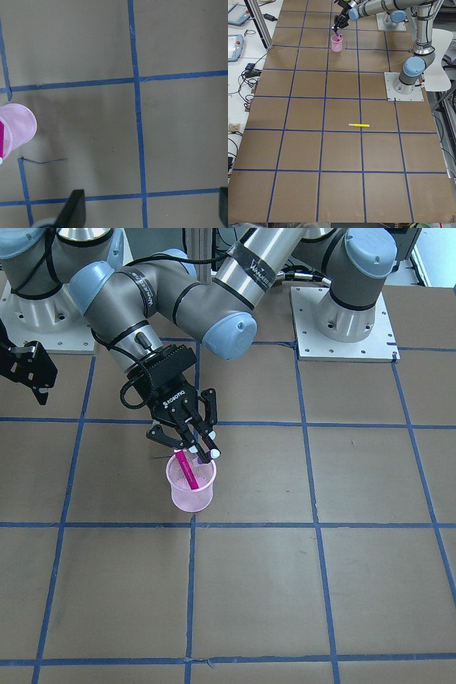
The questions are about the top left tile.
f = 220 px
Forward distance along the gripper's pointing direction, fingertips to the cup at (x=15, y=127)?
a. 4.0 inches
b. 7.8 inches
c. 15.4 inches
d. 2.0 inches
b
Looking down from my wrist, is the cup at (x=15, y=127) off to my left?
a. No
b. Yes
b
